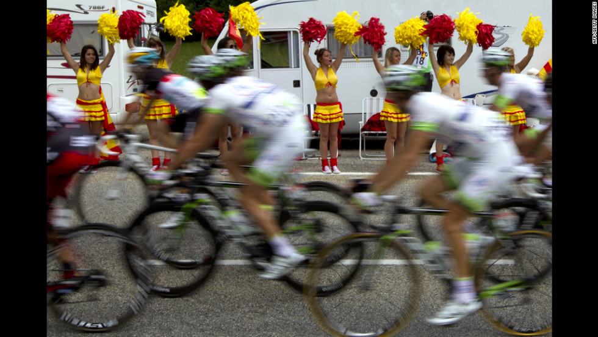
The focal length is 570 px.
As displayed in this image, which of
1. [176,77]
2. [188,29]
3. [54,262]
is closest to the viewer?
[54,262]

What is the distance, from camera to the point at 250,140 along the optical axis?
4.12 meters

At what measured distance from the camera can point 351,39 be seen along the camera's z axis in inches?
346

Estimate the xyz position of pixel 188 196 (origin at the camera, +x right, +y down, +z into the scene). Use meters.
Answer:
(-0.79, 0.20, 4.10)

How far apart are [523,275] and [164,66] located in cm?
654

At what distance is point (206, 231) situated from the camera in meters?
4.15

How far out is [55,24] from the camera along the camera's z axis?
8.49m

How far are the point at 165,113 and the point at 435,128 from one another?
19.0 feet

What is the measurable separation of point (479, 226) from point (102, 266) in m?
2.48

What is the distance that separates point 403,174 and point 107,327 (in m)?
2.16

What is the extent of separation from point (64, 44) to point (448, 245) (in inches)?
289

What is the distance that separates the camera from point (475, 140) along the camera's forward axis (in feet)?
11.3

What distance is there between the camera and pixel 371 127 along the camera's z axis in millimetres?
11203

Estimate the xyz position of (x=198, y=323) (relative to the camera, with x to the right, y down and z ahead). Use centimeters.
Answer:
(-69, 106, 392)

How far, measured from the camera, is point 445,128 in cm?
351

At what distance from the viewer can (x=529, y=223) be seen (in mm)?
4039

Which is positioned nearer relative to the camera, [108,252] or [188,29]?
[108,252]

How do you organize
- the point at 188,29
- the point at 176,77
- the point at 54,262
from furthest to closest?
1. the point at 188,29
2. the point at 176,77
3. the point at 54,262

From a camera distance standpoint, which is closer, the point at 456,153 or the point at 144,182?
the point at 456,153

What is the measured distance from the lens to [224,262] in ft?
16.4

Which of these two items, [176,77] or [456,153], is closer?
[456,153]

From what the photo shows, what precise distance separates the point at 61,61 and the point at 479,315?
35.6ft

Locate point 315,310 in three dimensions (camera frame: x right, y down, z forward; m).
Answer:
(0.10, 0.91, 3.66)
